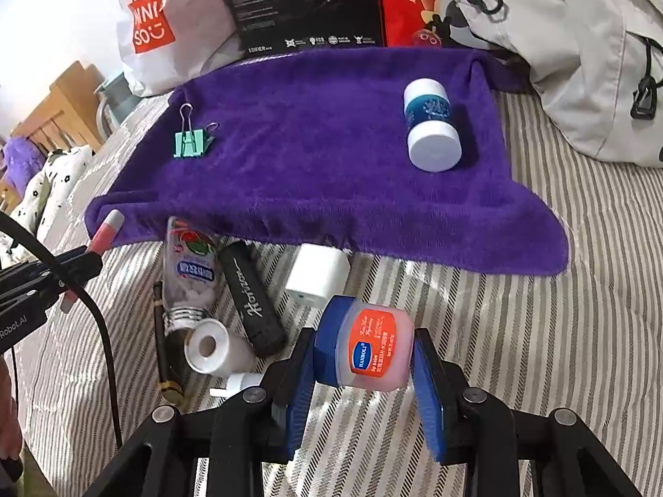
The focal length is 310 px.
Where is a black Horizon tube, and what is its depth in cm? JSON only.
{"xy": [254, 303], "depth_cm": 16.9}
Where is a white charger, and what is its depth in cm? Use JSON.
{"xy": [316, 276], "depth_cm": 15.8}
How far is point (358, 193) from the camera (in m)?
0.206
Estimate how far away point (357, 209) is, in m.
0.158
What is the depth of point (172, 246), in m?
0.166
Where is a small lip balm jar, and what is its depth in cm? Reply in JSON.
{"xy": [366, 348], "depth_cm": 10.5}
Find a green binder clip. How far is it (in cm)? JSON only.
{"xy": [190, 142], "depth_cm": 25.1}
